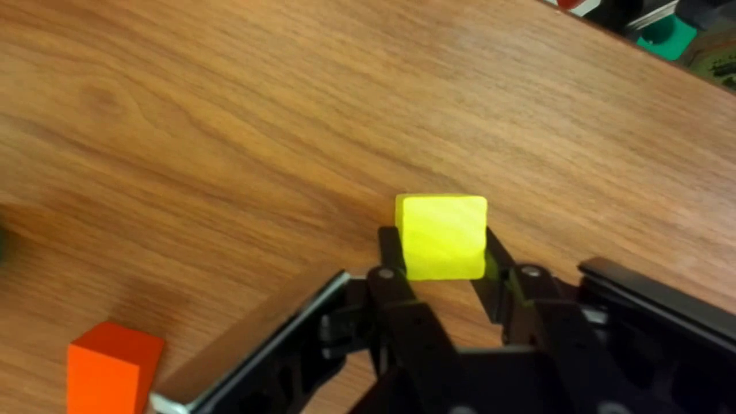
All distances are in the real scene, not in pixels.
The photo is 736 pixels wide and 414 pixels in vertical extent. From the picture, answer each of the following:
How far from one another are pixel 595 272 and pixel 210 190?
17.6 cm

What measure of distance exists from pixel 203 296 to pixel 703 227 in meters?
0.269

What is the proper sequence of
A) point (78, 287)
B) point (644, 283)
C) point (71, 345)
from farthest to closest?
point (78, 287), point (71, 345), point (644, 283)

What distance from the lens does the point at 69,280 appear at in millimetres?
221

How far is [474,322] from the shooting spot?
232 millimetres

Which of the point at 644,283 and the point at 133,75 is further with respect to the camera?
the point at 133,75

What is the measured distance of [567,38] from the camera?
0.676 ft

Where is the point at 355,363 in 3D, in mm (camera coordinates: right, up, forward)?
(-8, -87, 238)

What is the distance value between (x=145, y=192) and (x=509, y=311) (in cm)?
18.3

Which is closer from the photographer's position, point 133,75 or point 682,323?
point 682,323

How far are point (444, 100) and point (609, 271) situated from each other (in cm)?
11.7

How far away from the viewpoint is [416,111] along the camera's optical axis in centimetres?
21.2

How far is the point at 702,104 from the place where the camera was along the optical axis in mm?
213

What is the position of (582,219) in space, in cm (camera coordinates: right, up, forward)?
(11.3, -0.6, 22.3)

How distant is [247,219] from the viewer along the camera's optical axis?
0.219 metres

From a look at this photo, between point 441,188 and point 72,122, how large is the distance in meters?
0.188

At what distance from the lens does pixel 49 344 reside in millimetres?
226

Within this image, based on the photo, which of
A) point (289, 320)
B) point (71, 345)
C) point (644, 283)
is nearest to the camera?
point (289, 320)

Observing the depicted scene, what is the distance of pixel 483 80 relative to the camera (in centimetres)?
20.9

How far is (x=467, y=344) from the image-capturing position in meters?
0.235

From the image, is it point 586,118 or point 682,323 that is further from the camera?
point 586,118

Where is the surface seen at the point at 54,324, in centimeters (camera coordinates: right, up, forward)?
(-16.7, -6.1, 22.5)

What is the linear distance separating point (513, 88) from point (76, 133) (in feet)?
0.718
